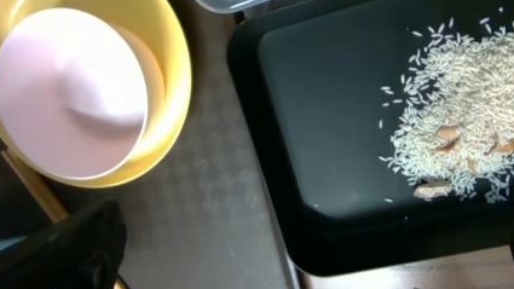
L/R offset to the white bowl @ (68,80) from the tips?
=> 198 millimetres to the left
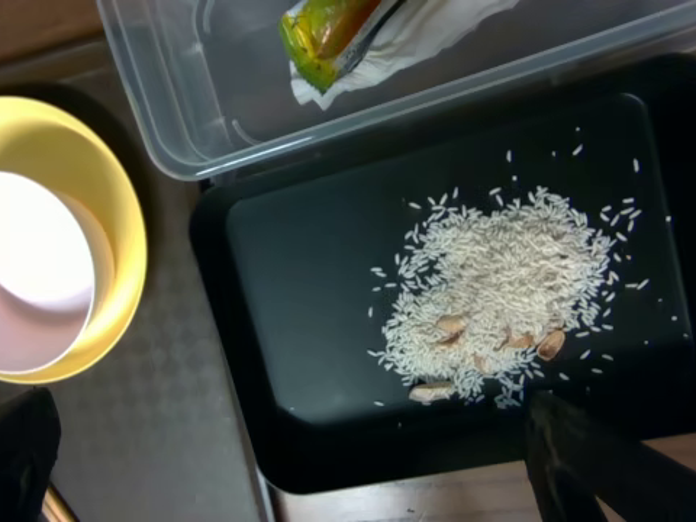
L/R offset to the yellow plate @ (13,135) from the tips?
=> 181 millimetres to the left
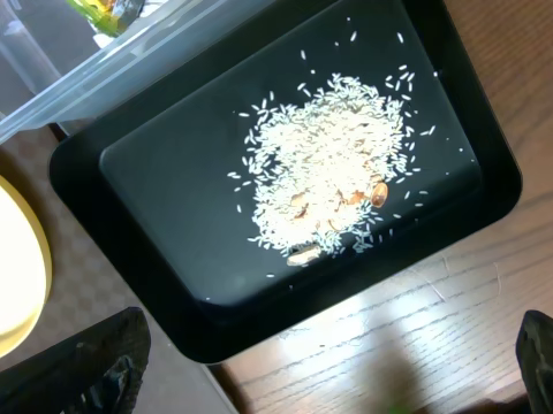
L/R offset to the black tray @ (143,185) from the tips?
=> 141 millimetres to the left
